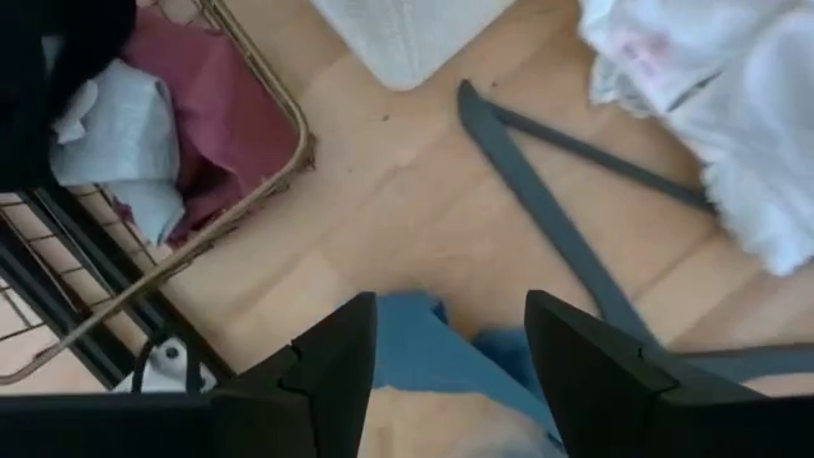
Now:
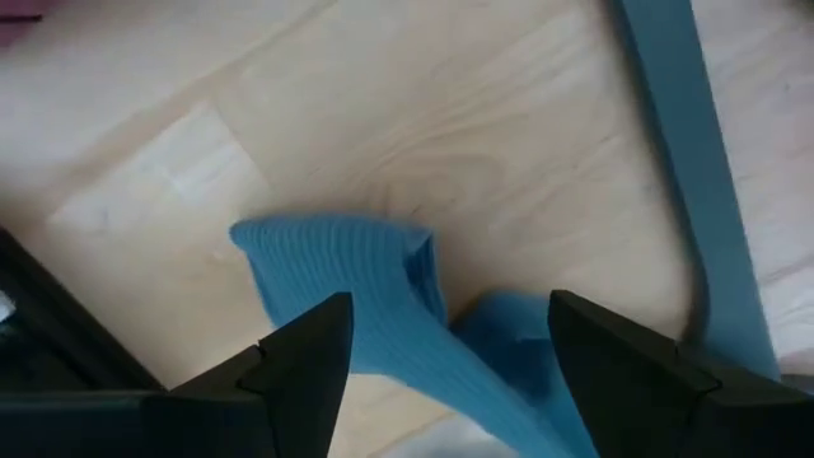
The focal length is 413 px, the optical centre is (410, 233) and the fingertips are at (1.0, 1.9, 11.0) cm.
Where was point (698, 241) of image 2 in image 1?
[584, 278]
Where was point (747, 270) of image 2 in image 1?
[618, 292]
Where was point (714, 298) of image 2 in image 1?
[606, 312]
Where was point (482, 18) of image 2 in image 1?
[448, 188]
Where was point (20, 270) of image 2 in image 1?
[217, 363]
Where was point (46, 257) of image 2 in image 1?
[226, 353]
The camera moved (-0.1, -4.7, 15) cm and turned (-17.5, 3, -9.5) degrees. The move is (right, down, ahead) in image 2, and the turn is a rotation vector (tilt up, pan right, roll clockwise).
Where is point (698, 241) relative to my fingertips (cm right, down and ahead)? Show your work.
Match in image 1: (584, 278)
Lens distortion: small
Corrected for the turn = (584, 278) rotated by (17.5, -3, 9.5) degrees = (560, 178)
Parallax in x = 560 - 698 = -138 px
Pixels from centre = 560 - 410 = 150 px
Depth = (focal length * move right - pixels from centre * move ahead) / parallax = (413 * (-0.1) - 150 * 15) / (-138) = (-41.3 - 2250) / (-138) = -2291.3 / (-138) = 16.6 cm
Right of the camera = (x - centre x) * depth / focal length = (698 - 410) * 16.6 / 413 = 11.6 cm
Down from the camera = (y - centre y) * depth / focal length = (241 - 233) * 16.6 / 413 = 0.3 cm
From the fingertips = (right, down, depth) - fingertips = (11.6, 0.3, 16.6) - (1.0, 1.9, 11.0) = (10.6, -1.6, 5.6) cm
Between the fingers? no
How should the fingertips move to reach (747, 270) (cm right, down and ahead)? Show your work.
Match in image 1: (618, 292)
Lens distortion: small
Corrected for the turn = (618, 292) rotated by (17.5, -3, 9.5) degrees = (588, 196)
Parallax in x = 588 - 747 = -159 px
Pixels from centre = 588 - 410 = 178 px
Depth = (focal length * move right - pixels from centre * move ahead) / parallax = (413 * (-0.1) - 178 * 15) / (-159) = (-41.3 - 2670) / (-159) = -2711.3 / (-159) = 17.1 cm
Right of the camera ≈ 14.2 cm
Down from the camera ≈ 1.5 cm
From the fingertips = (right, down, depth) - fingertips = (14.2, 1.5, 17.1) - (1.0, 1.9, 11.0) = (13.2, -0.4, 6.1) cm
Between the fingers? no
